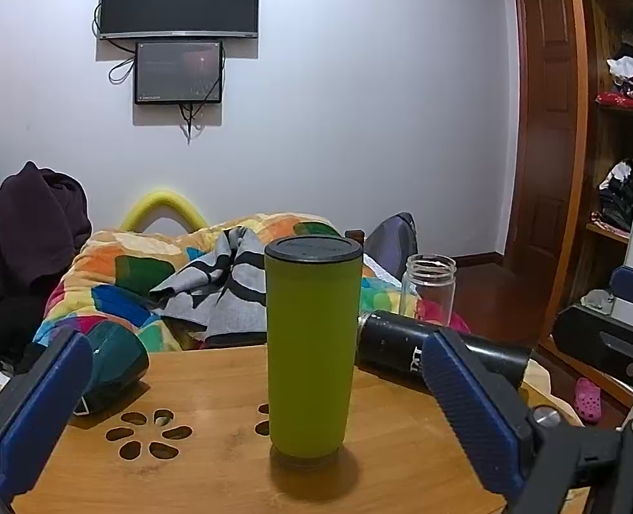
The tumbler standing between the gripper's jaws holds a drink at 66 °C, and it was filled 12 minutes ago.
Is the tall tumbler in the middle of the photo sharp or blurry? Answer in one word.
Sharp
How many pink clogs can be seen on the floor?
There is one pink clog on the floor.
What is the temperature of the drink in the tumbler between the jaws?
The drink in the tumbler is at 66 °C.
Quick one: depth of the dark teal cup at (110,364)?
0.329 meters
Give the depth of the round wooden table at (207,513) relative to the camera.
0.237 meters
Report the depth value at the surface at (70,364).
0.089 meters
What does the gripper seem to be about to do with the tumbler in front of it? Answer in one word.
Grasp
